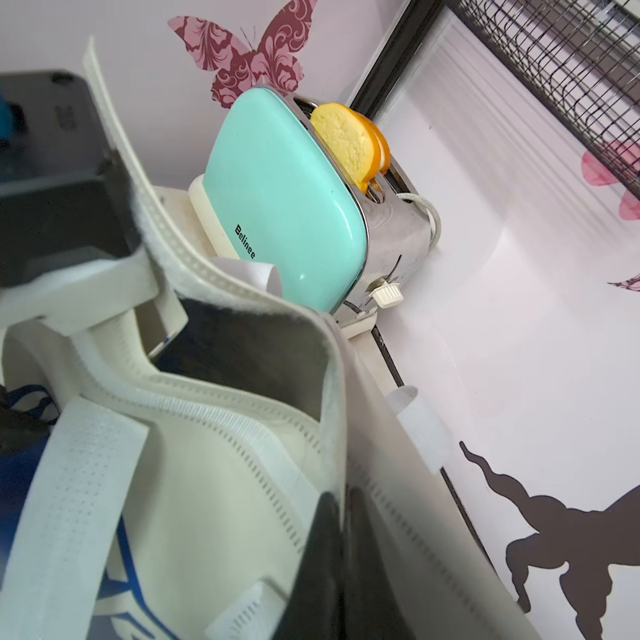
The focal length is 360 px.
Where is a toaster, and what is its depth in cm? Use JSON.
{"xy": [282, 209], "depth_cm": 37.3}
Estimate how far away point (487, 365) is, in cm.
46.3
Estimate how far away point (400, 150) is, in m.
0.549
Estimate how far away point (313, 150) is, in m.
0.351
